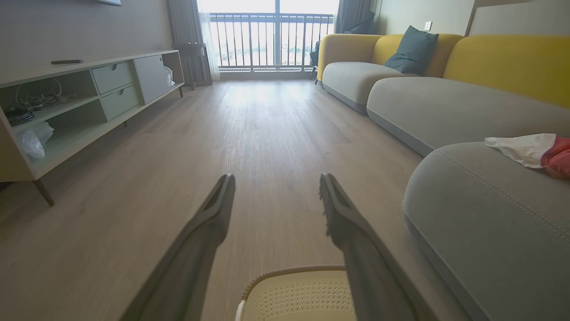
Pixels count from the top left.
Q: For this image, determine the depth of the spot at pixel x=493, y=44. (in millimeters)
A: About 1233 millimeters
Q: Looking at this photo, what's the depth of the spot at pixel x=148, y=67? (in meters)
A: About 1.538 meters
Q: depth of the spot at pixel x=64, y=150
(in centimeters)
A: About 89.2 centimeters
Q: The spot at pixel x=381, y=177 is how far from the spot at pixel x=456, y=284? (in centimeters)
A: About 59.6 centimeters
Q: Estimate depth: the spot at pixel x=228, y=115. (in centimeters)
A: About 187.4 centimeters
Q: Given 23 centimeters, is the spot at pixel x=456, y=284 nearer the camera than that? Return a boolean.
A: False
